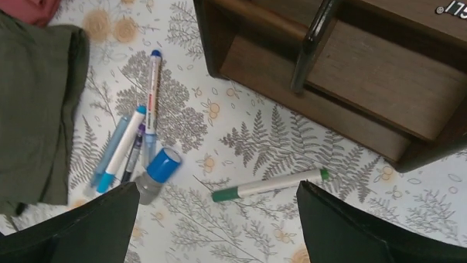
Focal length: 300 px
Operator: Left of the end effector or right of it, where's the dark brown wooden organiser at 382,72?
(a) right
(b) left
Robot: (a)
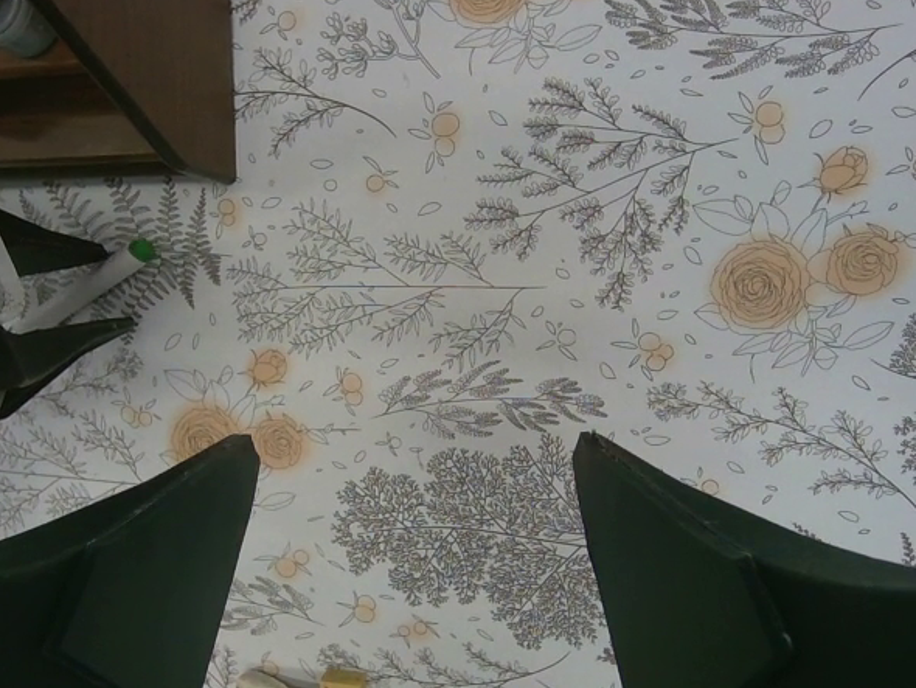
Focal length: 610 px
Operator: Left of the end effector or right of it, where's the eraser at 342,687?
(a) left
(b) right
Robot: (a)
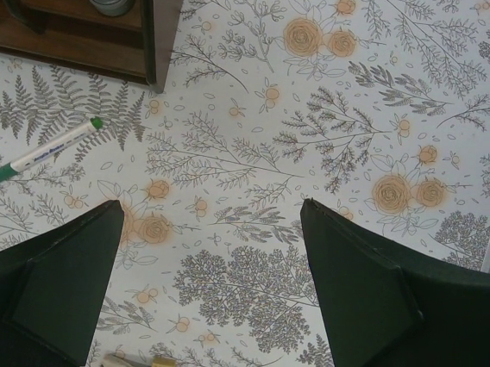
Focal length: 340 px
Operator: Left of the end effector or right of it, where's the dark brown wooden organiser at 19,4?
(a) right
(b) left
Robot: (b)
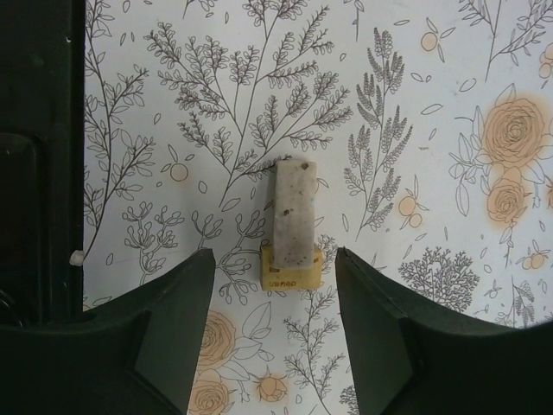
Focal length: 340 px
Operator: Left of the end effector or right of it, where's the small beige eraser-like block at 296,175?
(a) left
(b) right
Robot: (b)
